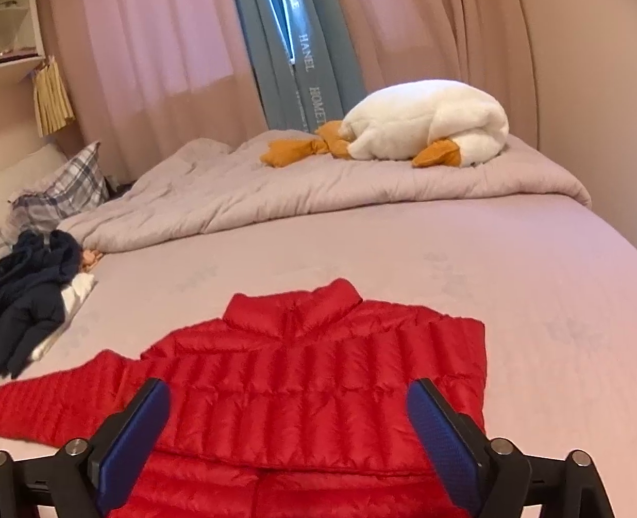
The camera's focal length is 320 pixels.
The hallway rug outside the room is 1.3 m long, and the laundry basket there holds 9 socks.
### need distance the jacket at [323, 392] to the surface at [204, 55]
Around 149.5 cm.

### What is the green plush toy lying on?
The plush toy is white and orange, not green; it lies on the bedding.

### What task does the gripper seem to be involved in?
Folding a garment

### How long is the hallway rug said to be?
1.3 m

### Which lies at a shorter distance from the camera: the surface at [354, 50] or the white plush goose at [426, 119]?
The white plush goose at [426, 119].

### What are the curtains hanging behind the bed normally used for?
They are used to block light and give privacy at a window.

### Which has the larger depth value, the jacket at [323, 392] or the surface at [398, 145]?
The surface at [398, 145].

